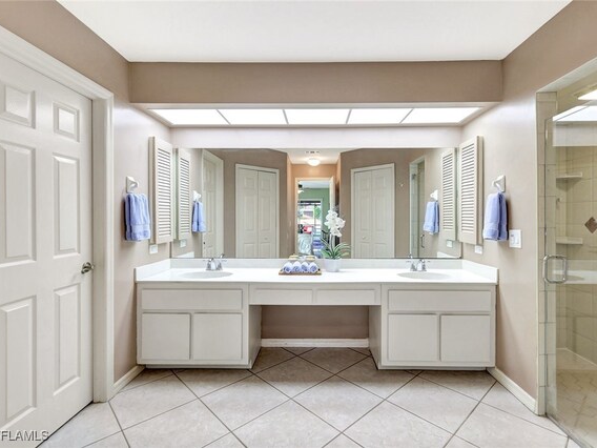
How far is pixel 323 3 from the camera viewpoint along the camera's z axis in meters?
1.64

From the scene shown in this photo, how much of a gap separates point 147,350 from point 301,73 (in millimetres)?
2425

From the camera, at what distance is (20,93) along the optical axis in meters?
1.57

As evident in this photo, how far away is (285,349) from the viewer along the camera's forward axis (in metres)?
2.83

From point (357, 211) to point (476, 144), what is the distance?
1.14 m

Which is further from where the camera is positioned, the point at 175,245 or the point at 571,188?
the point at 175,245

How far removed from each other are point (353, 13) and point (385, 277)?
1.86 meters

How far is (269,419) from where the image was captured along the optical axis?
1840 mm

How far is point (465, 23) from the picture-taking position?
1751mm

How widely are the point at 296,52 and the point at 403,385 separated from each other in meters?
2.53

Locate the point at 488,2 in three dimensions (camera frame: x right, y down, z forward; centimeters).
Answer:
(104, -121, 159)

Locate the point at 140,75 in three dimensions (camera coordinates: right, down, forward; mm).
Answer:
(-1193, -1129, 2328)

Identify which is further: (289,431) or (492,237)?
(492,237)

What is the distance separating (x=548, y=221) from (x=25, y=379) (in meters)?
3.06

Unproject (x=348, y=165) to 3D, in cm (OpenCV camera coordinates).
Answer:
(48, -56, 284)

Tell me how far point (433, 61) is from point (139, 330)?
3.03 meters

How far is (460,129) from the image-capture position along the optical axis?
9.01 feet

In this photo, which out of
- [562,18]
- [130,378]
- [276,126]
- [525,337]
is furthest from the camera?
[276,126]

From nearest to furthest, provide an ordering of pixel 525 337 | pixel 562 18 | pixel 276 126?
1. pixel 562 18
2. pixel 525 337
3. pixel 276 126

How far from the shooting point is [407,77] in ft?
7.24

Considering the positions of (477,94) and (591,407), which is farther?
(477,94)

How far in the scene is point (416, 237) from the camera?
9.16 feet

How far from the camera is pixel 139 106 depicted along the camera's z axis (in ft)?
7.86
